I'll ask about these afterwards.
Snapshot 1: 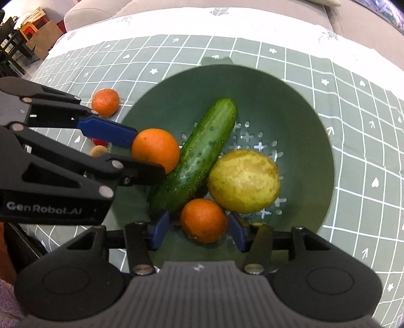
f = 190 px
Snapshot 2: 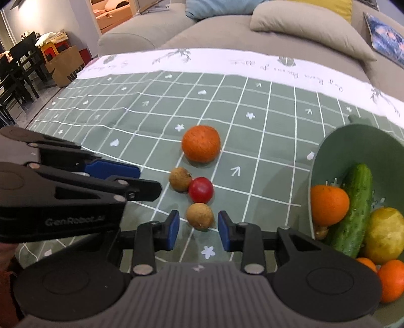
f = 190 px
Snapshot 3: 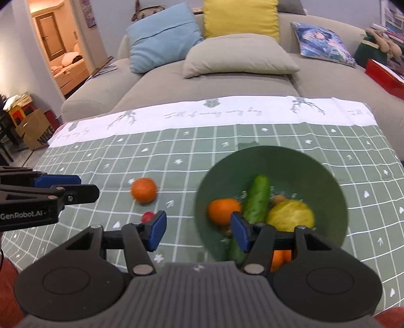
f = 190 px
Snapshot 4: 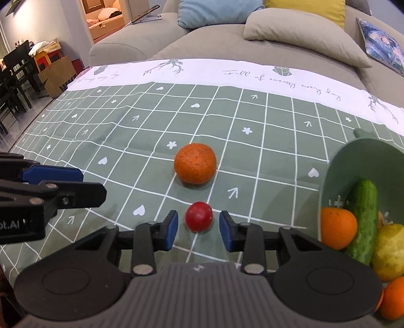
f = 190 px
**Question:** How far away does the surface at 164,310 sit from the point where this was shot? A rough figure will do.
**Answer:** 4 centimetres

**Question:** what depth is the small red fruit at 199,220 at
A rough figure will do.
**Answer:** 17 centimetres

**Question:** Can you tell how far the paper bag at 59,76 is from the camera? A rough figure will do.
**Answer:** 127 centimetres

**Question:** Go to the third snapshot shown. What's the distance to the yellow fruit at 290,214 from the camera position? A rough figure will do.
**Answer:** 21 centimetres

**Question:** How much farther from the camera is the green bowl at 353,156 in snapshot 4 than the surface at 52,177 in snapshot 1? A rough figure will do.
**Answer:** 8 centimetres

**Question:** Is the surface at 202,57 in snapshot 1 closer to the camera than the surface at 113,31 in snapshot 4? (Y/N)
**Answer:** Y

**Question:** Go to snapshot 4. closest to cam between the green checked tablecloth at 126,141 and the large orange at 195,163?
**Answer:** the large orange

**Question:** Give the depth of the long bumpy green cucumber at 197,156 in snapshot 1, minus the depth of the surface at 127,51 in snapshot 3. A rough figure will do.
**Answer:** -85 centimetres

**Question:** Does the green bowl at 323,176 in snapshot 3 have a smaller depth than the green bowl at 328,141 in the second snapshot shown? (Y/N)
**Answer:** N

